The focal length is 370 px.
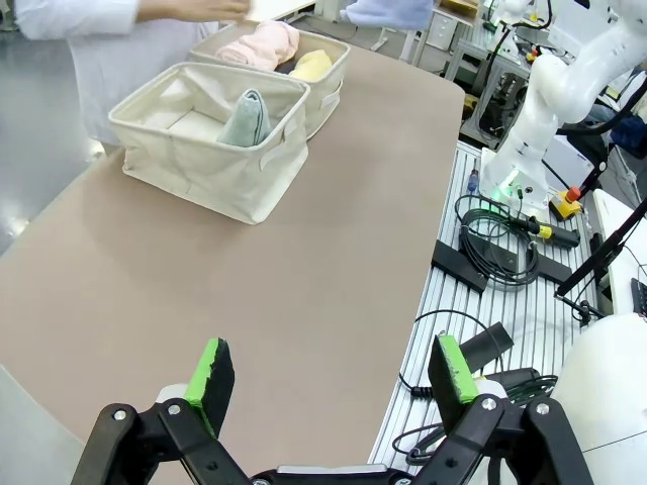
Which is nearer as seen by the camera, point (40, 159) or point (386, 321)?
point (386, 321)

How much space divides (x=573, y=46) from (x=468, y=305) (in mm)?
2184

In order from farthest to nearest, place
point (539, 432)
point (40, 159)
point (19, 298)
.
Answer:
point (40, 159) → point (19, 298) → point (539, 432)

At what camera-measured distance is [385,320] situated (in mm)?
488

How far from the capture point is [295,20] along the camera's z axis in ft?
11.733

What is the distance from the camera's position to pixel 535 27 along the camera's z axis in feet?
5.878

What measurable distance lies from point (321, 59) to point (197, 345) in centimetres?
62.1

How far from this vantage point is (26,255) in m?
0.440

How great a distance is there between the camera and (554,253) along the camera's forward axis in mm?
839

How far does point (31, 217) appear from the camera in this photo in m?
1.472

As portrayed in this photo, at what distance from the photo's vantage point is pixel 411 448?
51.2 cm

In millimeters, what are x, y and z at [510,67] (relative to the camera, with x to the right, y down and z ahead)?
(1173, -1123, 1885)

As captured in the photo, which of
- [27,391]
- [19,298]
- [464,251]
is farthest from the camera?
[464,251]

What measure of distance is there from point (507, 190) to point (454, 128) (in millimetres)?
243

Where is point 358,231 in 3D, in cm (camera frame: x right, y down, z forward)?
(5.7, -2.4, 57.4)

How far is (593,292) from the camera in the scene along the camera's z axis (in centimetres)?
77.2

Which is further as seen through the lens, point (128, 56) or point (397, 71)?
point (397, 71)

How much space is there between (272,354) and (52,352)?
0.297 m

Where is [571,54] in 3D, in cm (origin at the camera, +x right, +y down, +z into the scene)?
(162.7, -125.8, 174.9)

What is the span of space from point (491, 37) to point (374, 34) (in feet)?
6.133

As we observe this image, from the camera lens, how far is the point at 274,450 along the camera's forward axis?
14.38 inches

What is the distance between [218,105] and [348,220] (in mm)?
329

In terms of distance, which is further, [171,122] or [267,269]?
[171,122]
